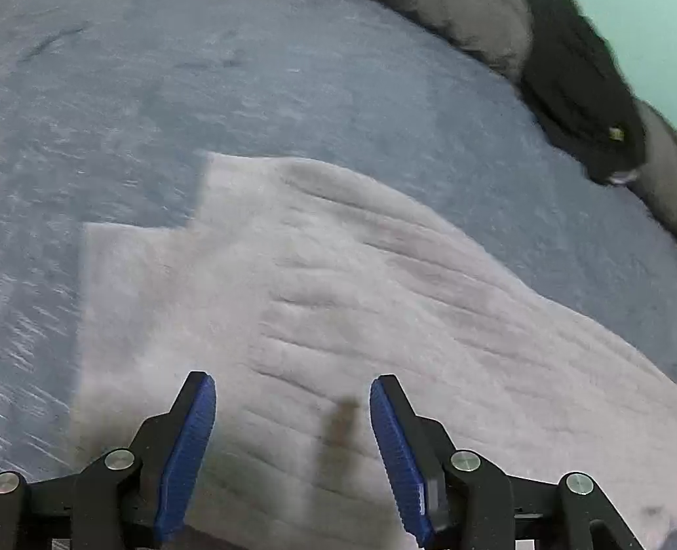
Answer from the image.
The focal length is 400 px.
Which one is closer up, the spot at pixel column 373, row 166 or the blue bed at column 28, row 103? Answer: The blue bed at column 28, row 103, by the look of it.
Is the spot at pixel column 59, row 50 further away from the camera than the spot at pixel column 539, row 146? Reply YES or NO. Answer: NO
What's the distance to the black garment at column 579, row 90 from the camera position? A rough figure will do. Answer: The depth is 0.61 m.
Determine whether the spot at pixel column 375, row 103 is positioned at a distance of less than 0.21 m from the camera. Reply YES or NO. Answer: NO
